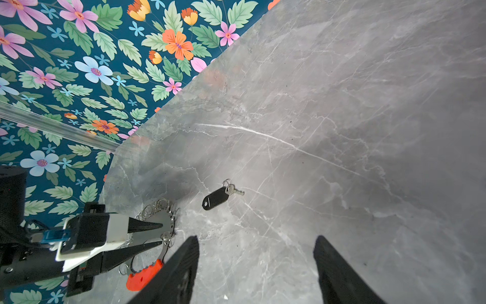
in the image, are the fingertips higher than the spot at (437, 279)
Yes.
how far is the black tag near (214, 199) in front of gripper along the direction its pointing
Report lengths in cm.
14.0 centimetres.
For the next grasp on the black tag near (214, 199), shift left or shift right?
Left, I think.
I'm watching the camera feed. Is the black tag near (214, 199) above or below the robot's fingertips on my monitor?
In the image, the black tag near (214, 199) is above the robot's fingertips.
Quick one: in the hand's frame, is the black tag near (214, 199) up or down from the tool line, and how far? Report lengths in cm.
Move 9.9 centimetres down.
